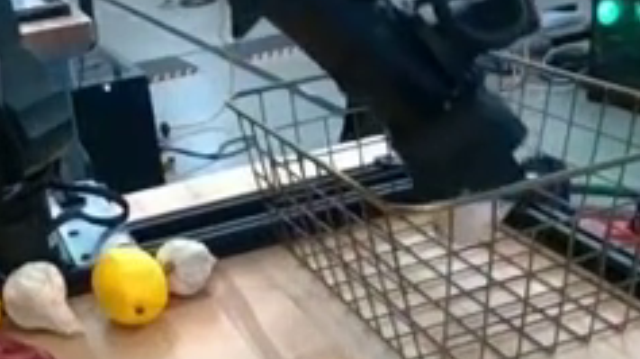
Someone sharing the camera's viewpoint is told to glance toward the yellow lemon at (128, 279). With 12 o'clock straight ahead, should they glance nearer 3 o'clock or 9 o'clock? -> 9 o'clock.
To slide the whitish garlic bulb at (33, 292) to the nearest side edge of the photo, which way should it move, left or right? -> Left.
